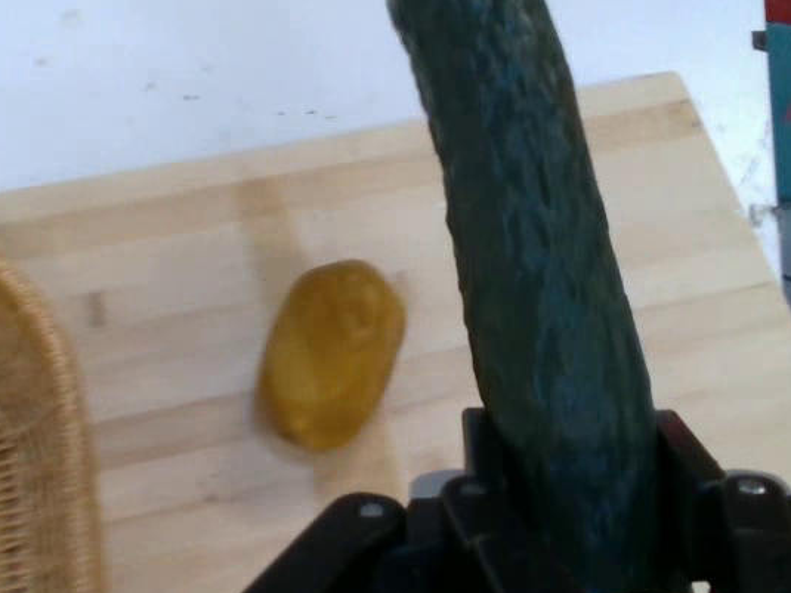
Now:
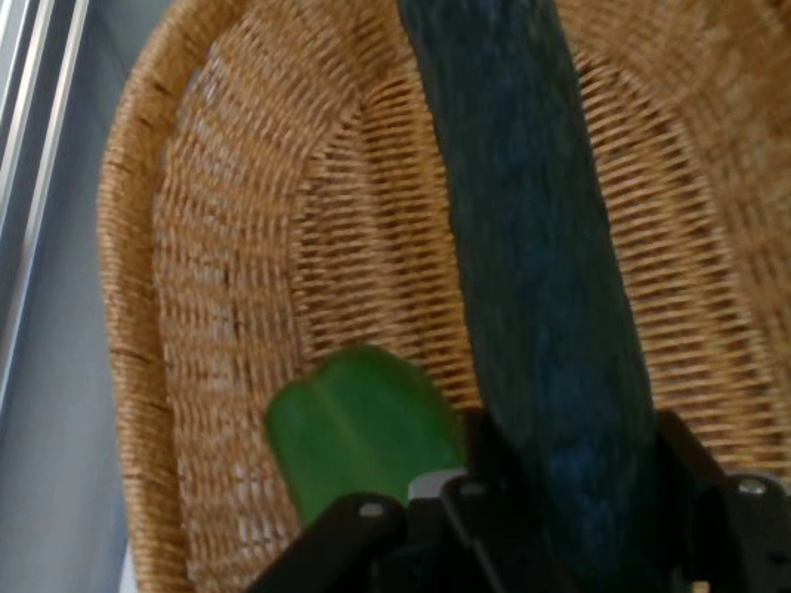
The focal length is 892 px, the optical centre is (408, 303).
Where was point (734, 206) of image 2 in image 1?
[34, 537]
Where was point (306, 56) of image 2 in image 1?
out of view
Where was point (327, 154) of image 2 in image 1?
out of view
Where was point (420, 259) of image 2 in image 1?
out of view
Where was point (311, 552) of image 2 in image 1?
on the gripper
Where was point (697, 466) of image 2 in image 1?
on the gripper
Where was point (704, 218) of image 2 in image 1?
[11, 544]
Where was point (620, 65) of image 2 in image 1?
out of view
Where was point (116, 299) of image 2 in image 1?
out of view
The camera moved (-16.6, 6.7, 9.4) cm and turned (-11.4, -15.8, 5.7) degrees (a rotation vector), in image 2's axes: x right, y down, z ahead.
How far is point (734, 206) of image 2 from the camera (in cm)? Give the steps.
Same point in image 1: (34, 537)
Lens distortion: small
Without the rotation = (34, 537) rotated by (11.4, 15.8, -5.7) degrees = (321, 365)
Disparity in x = 321 - 734 = -413 px
Pixels from centre = 321 - 408 = -87 px
Depth = (focal length × move right - pixels from centre × move ahead) / disparity = (892 × (-16.6) - (-87) × 9.4) / (-413) = (-14807.2 - (-817.8)) / (-413) = -13989.4 / (-413) = 33.9 cm
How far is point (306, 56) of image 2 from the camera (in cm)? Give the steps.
Same point in image 1: out of view, so can't triangulate
Estimated depth ≈ 37.5 cm
